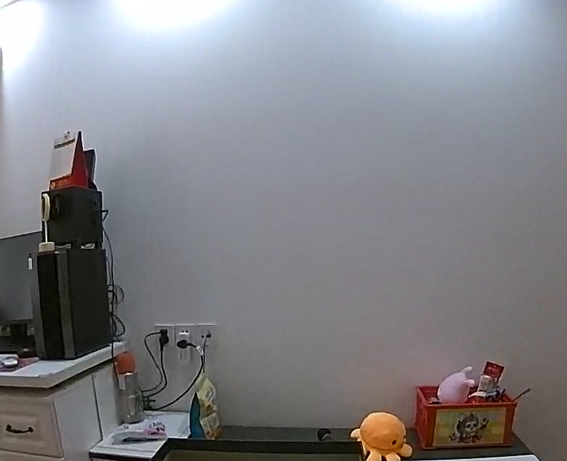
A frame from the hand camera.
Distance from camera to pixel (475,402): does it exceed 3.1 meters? no
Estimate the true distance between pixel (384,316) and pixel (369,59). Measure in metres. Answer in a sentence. The distance of pixel (384,316) from pixel (369,59) is about 0.98 meters.
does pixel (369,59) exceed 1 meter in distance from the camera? yes
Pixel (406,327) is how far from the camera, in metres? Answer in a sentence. From where the picture was taken, pixel (406,327) is about 1.49 meters away.
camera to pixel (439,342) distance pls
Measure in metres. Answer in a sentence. Pixel (439,342) sits 1.47 meters from the camera.
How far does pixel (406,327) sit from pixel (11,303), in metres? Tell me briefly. Straight-line distance, pixel (11,303) to pixel (406,327): 1.52 meters.
